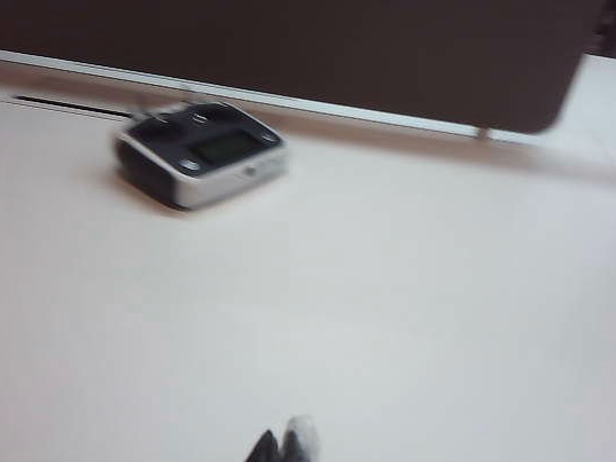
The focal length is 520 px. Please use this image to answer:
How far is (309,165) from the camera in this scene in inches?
27.04

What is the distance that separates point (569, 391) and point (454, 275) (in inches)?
5.96

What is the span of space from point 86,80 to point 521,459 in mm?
818

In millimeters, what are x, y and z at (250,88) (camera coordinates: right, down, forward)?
(-91, -227, 841)

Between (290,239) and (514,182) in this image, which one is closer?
(290,239)

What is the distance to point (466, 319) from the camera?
461 mm

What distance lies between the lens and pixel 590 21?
0.688m

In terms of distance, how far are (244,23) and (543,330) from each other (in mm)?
592

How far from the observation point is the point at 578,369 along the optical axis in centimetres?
42.2

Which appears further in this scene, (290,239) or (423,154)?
(423,154)

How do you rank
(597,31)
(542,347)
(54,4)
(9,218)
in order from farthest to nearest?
1. (54,4)
2. (597,31)
3. (9,218)
4. (542,347)

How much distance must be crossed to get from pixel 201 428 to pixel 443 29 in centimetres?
61.9

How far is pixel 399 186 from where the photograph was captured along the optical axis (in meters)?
0.661

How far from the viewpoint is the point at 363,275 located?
0.501 m

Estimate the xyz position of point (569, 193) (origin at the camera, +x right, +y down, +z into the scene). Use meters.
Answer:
(0.352, -0.051, 0.690)

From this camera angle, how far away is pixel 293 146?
734 millimetres

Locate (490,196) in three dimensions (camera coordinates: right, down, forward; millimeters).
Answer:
(235, -44, 663)

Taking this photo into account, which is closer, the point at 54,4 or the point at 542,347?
the point at 542,347

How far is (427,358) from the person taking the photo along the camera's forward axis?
418 mm

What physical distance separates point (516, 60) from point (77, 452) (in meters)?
0.709

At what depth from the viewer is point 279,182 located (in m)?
0.640

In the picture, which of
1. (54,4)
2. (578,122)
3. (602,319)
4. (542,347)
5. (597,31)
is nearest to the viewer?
(542,347)

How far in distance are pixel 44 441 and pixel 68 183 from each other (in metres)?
0.335
